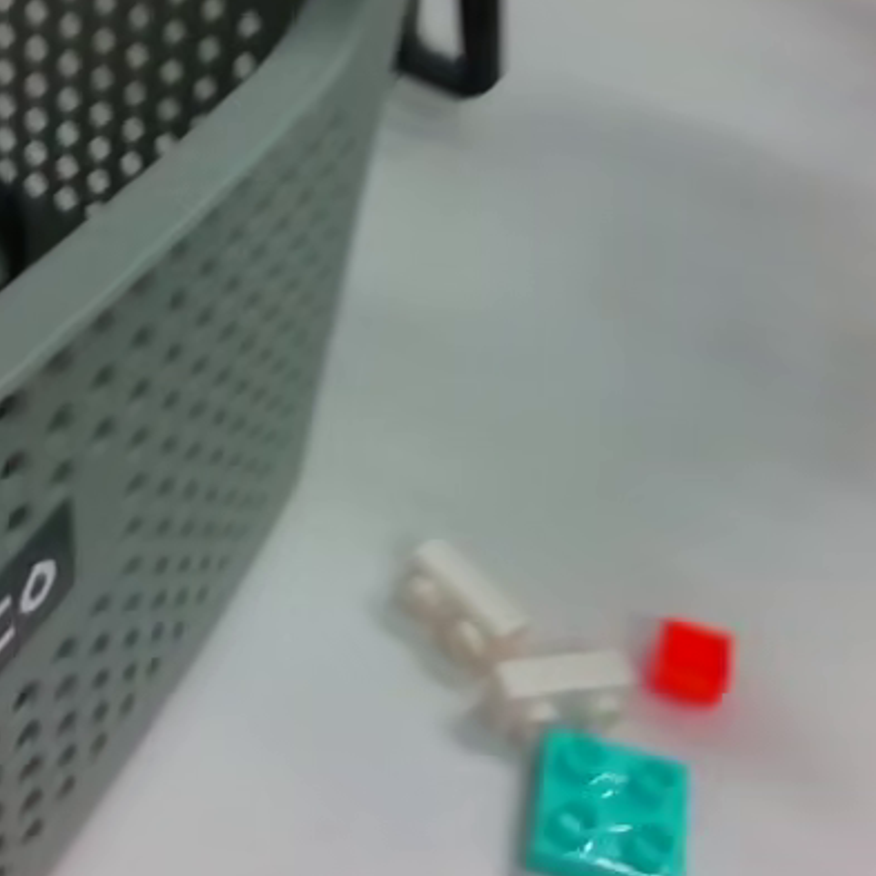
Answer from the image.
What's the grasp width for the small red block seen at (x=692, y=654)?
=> 0.7 in.
